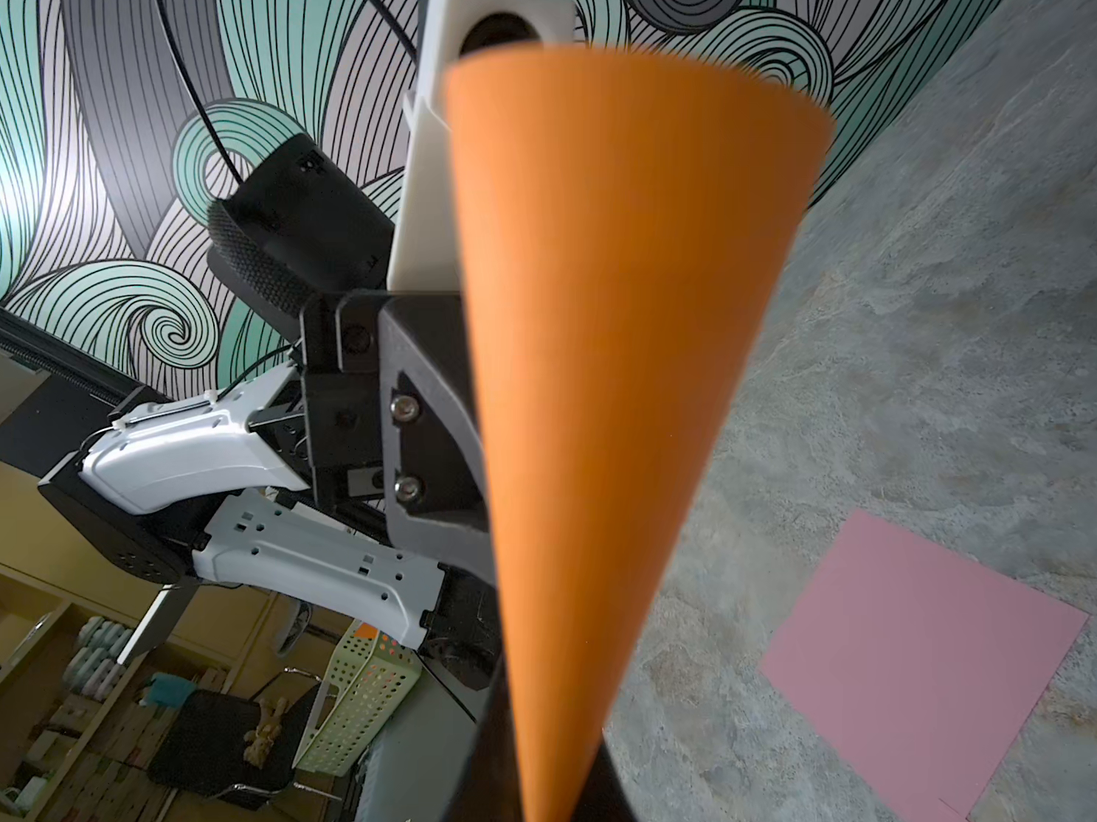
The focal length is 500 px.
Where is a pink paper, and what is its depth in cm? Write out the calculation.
Position in the image: (918, 649)
Edge pixels: (858, 773), (964, 557)
Apparent span = sqrt((964 - 858)^2 + (773 - 557)^2) = 241 px
Actual span: about 11.8 cm
Distance from the camera = focal length * actual span / apparent span = 500 * 11.8 / 241 = 24.5 cm
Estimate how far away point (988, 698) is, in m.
0.23
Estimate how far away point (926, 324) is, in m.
0.35
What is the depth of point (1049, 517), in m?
0.24
